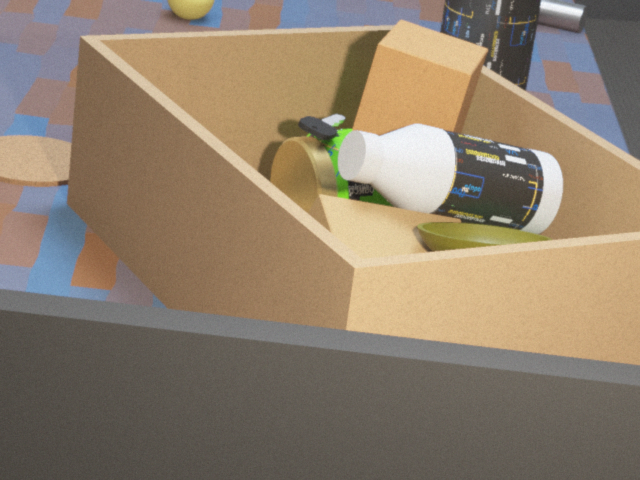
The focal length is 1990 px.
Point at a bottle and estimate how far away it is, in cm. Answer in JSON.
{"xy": [456, 176], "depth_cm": 119.7}
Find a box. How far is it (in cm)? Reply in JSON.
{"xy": [419, 81], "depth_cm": 125.5}
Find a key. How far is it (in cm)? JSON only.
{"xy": [321, 127], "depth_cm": 131.1}
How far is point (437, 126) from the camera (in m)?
1.26
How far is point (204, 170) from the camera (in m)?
1.17
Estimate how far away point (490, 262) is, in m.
1.06
